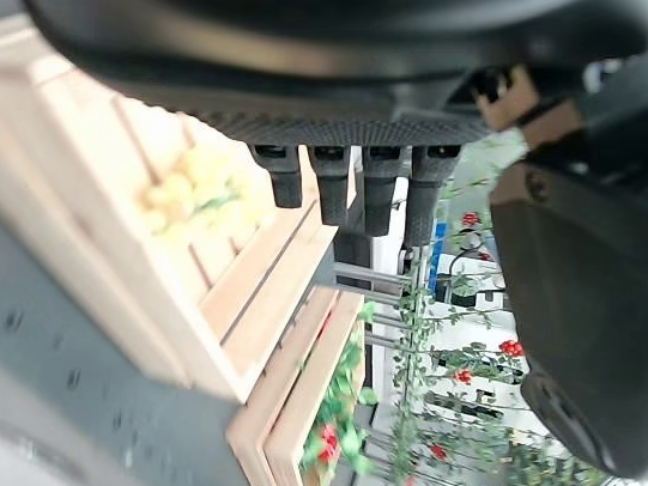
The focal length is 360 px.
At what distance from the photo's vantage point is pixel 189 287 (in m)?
0.434

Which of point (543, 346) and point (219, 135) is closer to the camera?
point (543, 346)

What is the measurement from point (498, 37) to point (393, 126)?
1.02 inches

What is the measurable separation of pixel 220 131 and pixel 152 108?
33.2 centimetres

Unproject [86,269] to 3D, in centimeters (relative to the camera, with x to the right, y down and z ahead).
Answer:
(-18.0, 2.1, 29.2)

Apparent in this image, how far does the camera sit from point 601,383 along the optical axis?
0.063 m

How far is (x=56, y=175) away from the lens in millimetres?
234

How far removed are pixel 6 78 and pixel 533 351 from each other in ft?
0.860

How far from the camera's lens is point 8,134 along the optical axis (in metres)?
0.223

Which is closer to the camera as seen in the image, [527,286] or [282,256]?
[527,286]

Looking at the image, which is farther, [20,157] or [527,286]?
[20,157]

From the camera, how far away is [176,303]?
0.951 feet

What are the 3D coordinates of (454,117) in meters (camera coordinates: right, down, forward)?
(0.024, -0.023, 0.065)

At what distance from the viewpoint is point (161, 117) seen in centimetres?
36.9

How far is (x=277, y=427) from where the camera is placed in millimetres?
584

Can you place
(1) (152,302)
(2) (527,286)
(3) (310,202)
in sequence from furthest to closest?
(3) (310,202) > (1) (152,302) > (2) (527,286)

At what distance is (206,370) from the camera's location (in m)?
0.347

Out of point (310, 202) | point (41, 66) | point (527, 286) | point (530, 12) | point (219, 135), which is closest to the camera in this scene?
point (530, 12)

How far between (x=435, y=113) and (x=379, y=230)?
3.80 inches

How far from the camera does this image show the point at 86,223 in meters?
0.255

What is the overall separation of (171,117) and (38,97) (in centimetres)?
18.3

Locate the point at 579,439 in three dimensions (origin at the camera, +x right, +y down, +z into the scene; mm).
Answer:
(56, 43, 75)
